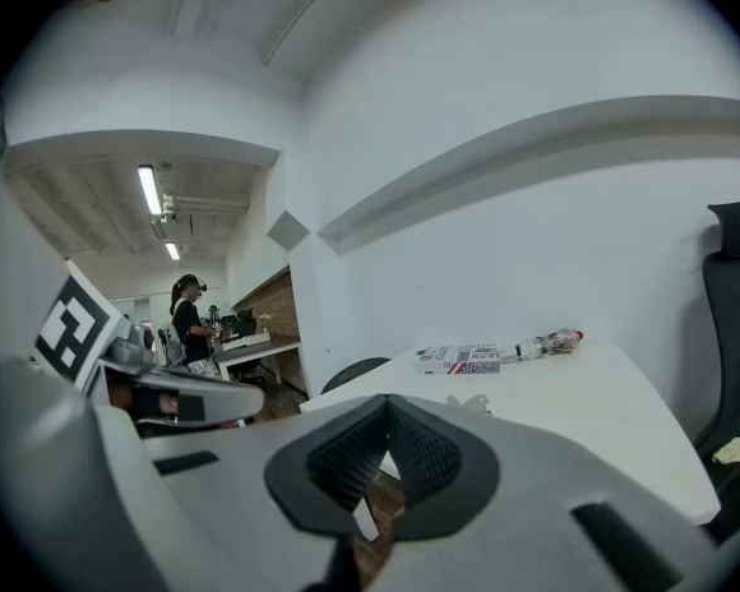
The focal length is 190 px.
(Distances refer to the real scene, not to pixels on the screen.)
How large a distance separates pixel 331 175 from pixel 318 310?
0.81 meters

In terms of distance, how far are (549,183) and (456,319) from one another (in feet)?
2.06

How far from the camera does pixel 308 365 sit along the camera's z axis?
1.37m

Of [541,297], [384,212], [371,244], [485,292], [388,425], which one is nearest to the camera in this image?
[388,425]

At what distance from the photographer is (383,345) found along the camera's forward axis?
1.06 metres

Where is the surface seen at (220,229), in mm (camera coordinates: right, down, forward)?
(-3643, -1625, 3947)

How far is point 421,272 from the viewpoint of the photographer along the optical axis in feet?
2.80

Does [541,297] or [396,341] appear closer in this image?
[541,297]

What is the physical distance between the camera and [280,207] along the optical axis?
113.0cm

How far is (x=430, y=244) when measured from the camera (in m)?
0.81

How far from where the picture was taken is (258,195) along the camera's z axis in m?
2.39

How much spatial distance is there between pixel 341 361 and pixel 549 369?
1.05 metres

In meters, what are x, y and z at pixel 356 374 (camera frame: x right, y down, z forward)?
(-0.084, 0.471, 1.106)

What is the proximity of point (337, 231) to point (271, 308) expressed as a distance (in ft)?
5.98

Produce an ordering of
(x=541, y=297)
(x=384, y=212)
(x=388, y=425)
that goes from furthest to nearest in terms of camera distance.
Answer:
(x=384, y=212) → (x=541, y=297) → (x=388, y=425)

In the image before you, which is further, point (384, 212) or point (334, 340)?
point (334, 340)

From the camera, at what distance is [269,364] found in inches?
110.28

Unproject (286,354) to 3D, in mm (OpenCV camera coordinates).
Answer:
(-1040, 711, 2243)

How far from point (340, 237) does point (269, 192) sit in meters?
0.69

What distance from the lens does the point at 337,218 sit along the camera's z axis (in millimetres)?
1022

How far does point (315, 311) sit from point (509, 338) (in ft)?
3.43

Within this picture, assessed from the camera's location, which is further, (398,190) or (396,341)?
(396,341)

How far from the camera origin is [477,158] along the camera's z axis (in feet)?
1.90
